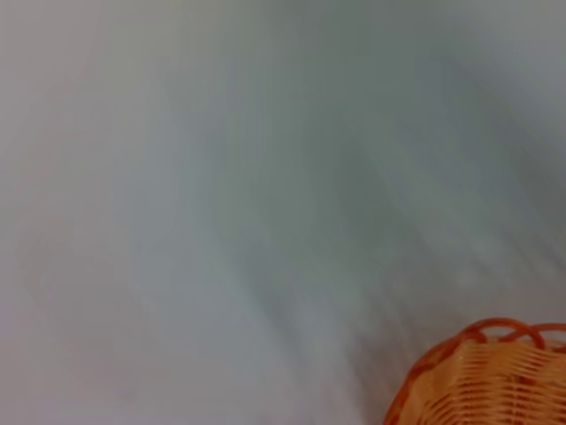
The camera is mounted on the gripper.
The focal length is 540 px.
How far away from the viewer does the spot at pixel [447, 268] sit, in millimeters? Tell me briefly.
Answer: Looks like 280 mm.
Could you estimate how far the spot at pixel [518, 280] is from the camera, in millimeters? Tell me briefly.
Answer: About 284 mm.
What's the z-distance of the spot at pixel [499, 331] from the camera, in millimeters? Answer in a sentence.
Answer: The depth is 275 mm.
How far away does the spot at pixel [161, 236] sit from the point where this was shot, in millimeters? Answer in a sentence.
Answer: The spot at pixel [161, 236] sits about 265 mm away.
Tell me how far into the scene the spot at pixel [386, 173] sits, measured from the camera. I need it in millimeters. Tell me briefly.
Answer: Maybe 288 mm.
